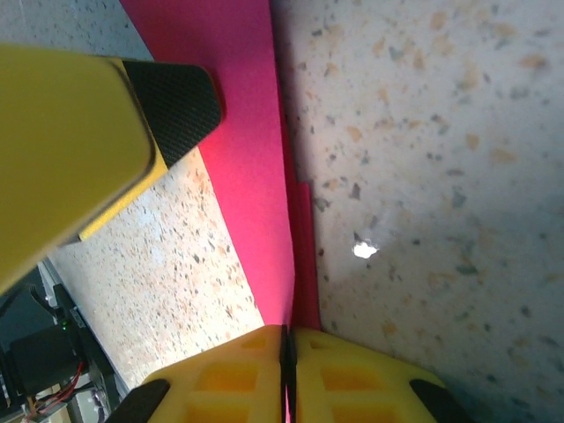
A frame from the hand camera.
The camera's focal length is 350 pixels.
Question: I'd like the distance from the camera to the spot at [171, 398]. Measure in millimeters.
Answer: 56 millimeters

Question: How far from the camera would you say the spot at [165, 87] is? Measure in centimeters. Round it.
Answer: 9 centimeters

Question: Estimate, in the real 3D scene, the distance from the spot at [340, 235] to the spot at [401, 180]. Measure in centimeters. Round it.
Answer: 2 centimeters

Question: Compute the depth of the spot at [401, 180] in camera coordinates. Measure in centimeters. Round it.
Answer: 6 centimeters

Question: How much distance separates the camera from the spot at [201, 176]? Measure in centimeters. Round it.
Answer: 11 centimeters

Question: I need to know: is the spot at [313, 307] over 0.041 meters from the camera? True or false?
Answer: true

